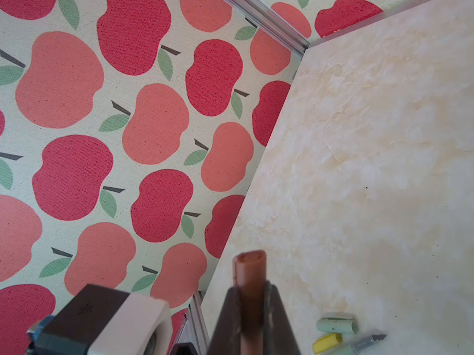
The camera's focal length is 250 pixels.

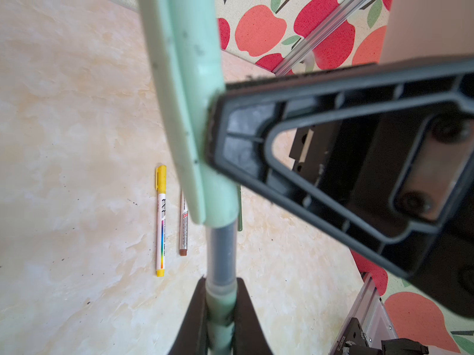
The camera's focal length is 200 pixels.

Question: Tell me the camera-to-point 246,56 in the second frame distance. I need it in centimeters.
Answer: 66.8

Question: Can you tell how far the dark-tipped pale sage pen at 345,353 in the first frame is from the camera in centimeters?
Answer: 29.5

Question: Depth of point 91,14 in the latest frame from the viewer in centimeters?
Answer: 30.2

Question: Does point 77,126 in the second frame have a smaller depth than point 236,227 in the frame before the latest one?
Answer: yes

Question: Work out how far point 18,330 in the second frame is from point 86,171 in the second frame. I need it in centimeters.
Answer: 14.7

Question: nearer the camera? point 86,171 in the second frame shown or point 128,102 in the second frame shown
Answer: point 86,171 in the second frame shown

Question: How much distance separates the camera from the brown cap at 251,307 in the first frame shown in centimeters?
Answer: 9.3

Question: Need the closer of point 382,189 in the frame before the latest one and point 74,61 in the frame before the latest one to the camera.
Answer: point 382,189 in the frame before the latest one

